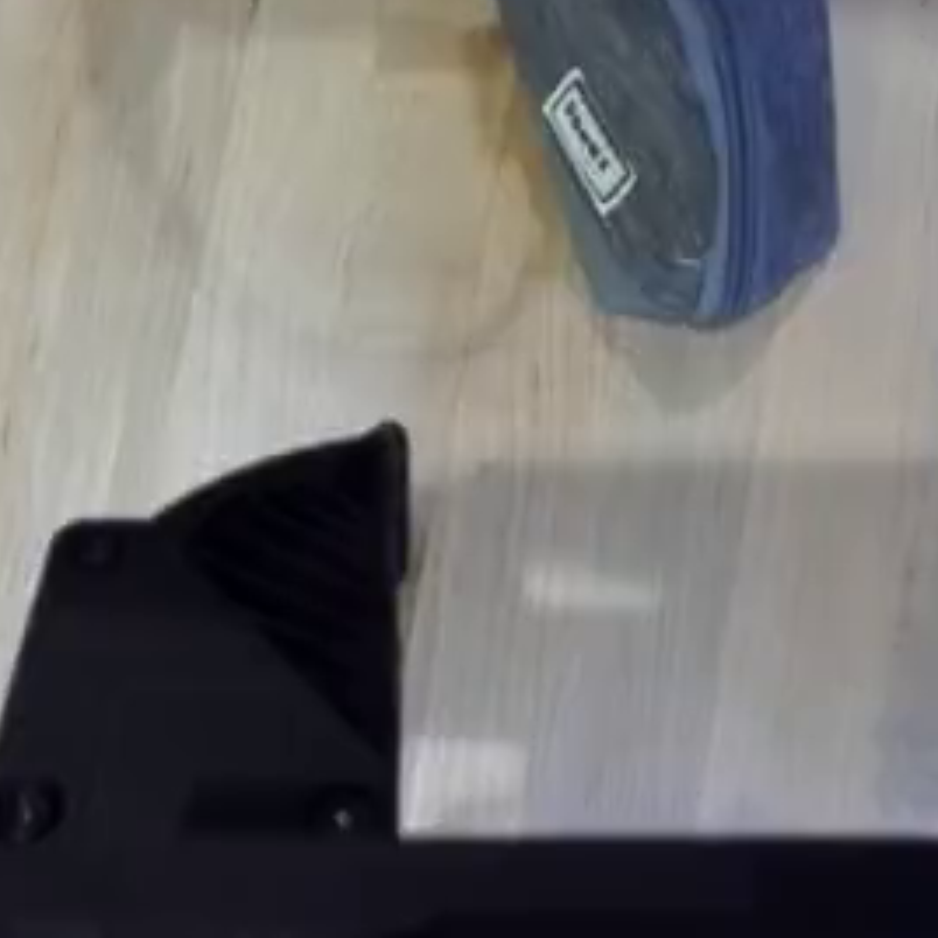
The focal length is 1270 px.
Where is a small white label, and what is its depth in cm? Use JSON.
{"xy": [607, 176], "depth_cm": 35.3}
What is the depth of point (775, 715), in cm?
36.5
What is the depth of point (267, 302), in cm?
41.1
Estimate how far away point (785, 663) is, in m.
0.366
